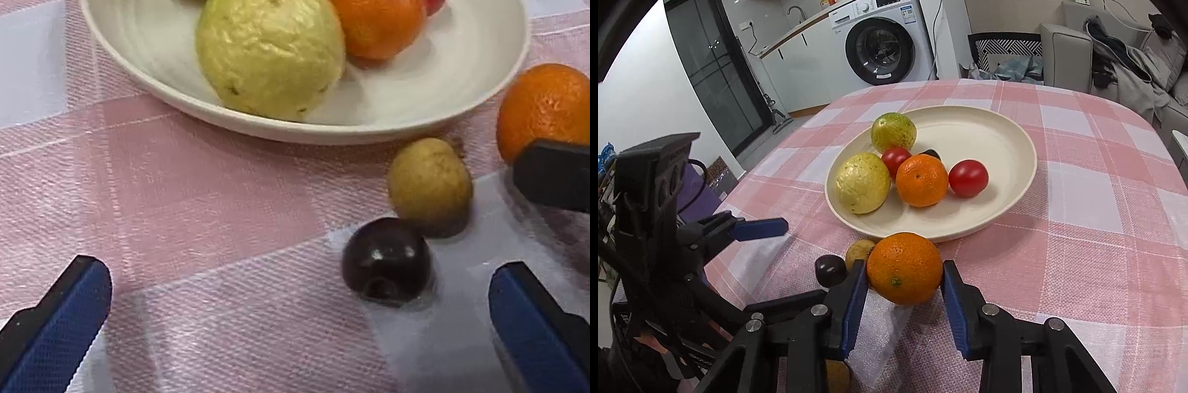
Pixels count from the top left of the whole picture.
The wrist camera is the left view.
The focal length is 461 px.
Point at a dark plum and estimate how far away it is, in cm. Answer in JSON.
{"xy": [386, 260], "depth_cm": 11.5}
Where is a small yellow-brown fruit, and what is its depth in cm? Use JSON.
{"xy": [429, 187], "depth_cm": 12.8}
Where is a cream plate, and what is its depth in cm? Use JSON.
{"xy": [132, 20], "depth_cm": 18.2}
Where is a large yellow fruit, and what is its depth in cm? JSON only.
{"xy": [269, 42], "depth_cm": 12.5}
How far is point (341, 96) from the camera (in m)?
0.17
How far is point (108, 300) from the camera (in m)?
0.11
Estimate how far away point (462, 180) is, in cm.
13.0
